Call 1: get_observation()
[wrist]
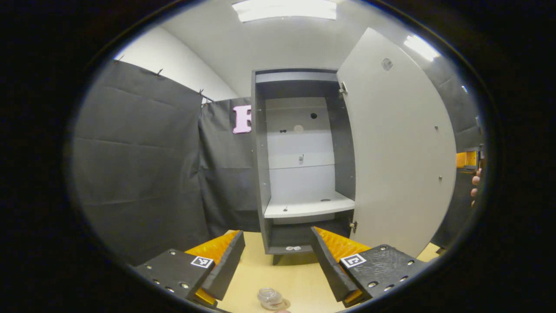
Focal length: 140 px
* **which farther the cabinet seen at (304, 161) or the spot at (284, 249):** cabinet seen at (304, 161)
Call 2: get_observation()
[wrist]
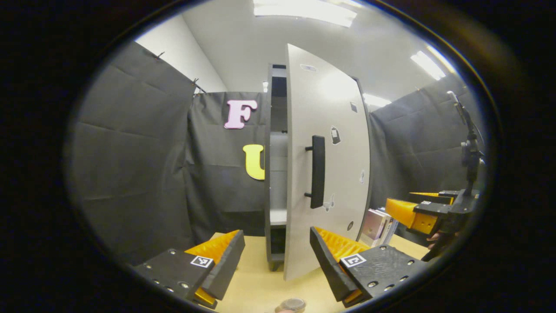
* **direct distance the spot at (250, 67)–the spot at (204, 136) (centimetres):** 203.1
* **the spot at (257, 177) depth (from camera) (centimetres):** 104.4
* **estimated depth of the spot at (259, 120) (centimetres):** 118.4
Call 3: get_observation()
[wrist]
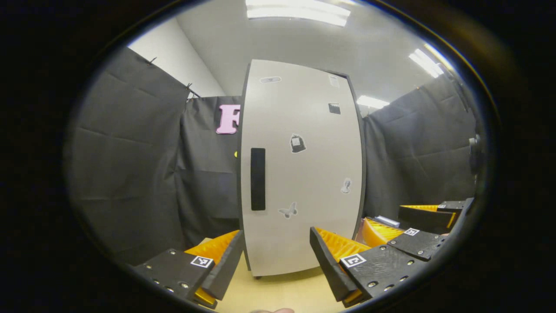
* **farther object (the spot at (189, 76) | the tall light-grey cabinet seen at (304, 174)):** spot at (189, 76)
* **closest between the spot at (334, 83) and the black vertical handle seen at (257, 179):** black vertical handle seen at (257, 179)
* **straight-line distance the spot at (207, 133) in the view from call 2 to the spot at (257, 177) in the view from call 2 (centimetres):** 56.9
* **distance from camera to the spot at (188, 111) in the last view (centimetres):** 102.8
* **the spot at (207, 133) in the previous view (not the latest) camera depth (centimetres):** 102.3
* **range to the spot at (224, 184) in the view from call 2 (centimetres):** 96.7
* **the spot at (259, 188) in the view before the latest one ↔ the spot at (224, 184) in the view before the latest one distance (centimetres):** 27.3
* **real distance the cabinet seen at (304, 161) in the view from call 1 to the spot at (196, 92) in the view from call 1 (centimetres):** 135.2
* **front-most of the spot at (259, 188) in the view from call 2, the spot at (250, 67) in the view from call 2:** spot at (259, 188) in the view from call 2
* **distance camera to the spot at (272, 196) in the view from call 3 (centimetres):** 35.1
